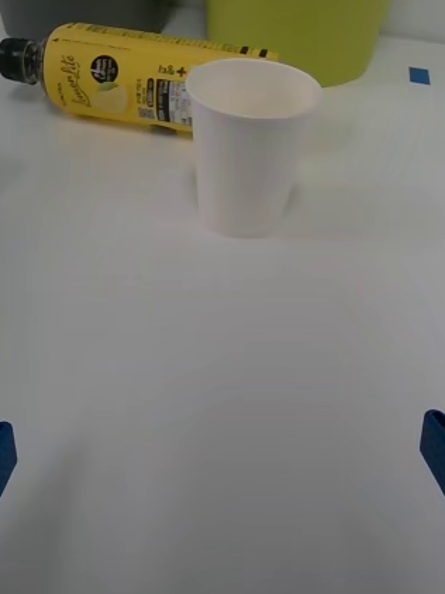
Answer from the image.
Query: In this photo, does the surface at x=19, y=123 lie less than 900 mm from the point the shot was taken from?
Result: yes
Query: Checking: how far is the surface at x=304, y=480 from my camera right now (mm)?
Result: approximately 220 mm
Query: Taking 140 mm as the threshold, is the surface at x=152, y=457 beyond it from the camera?
Result: yes
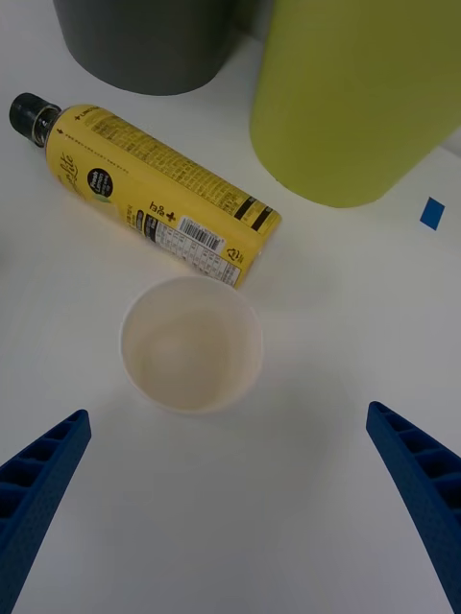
Query: In this photo, does the surface at x=249, y=529 lie less than 600 mm from the point the shot was taken from?
Result: yes
Query: Checking: how far is the surface at x=80, y=427 from my camera right now (mm)?
Result: approximately 136 mm
Query: Taking 690 mm as the threshold, is the surface at x=385, y=388 beyond it from the camera?
Result: no
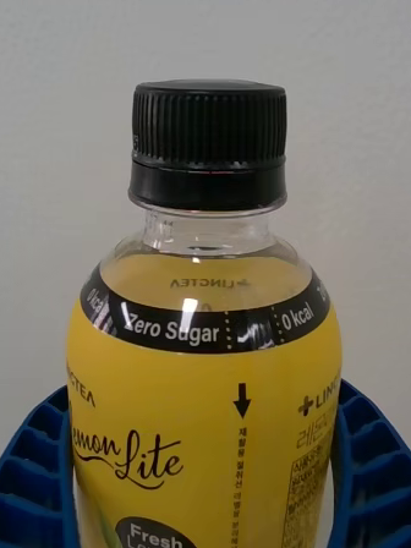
Query: In this photo, does the surface at x=60, y=213 lie less than 200 mm from the point the shot was taken from?
Result: no
Query: Checking: how far is the surface at x=390, y=192 from my camera right now (mm)?
Result: approximately 211 mm
Query: Taking 140 mm as the threshold, is the surface at x=181, y=29 beyond it from the camera?
Result: yes
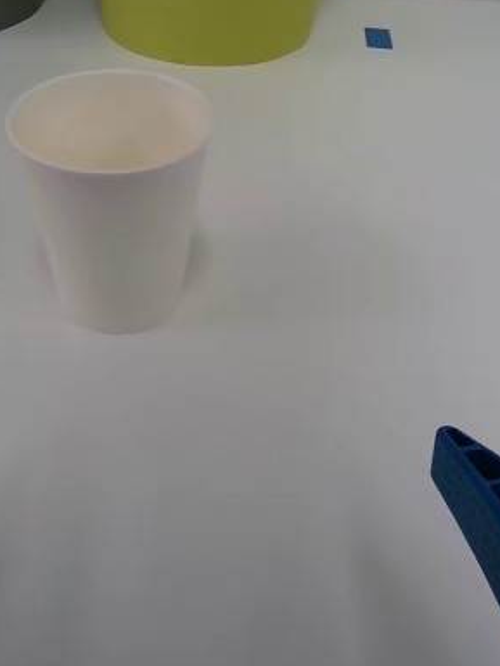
Query: In this photo, does the surface at x=267, y=563 lie less than 100 mm from the point the shot was taken from?
Result: no
Query: Checking: how far is the surface at x=454, y=92 from my camera right now (mm)?
Result: approximately 437 mm
Query: Taking 500 mm as the threshold, is the surface at x=161, y=339 beyond it from the camera?
Result: no
